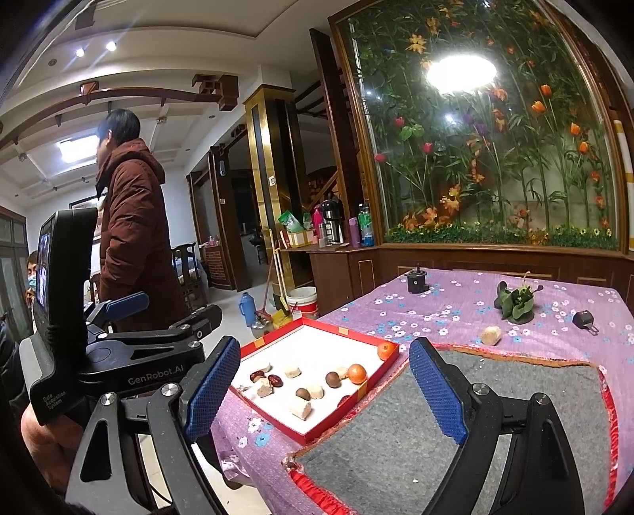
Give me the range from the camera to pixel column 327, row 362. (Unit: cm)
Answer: Maybe 44.1 cm.
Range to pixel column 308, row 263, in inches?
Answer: Estimated at 101.4 in.
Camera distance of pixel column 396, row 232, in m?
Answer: I'd say 1.719 m.
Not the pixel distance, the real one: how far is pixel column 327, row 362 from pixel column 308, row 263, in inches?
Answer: It comes to 85.0 in.
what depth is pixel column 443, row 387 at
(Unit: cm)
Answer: The camera is 8.1 cm from pixel column 443, row 387.
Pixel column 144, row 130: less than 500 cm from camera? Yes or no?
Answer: Yes
